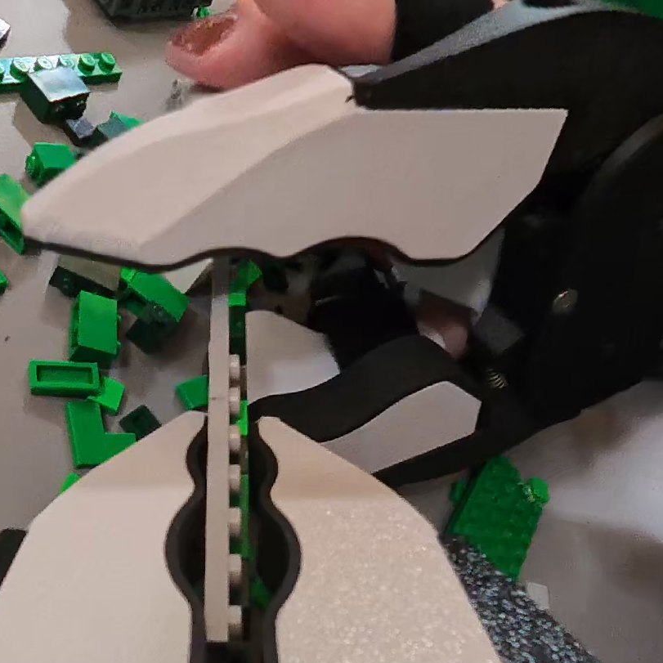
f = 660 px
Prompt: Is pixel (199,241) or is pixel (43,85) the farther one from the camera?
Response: Pixel (43,85).

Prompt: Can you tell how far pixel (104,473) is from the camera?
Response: Around 3.9 inches.

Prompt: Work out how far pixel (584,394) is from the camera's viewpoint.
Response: Around 6.9 inches.

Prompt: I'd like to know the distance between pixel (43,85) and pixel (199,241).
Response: Around 4.3 inches.

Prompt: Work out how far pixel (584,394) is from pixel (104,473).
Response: Around 4.9 inches.

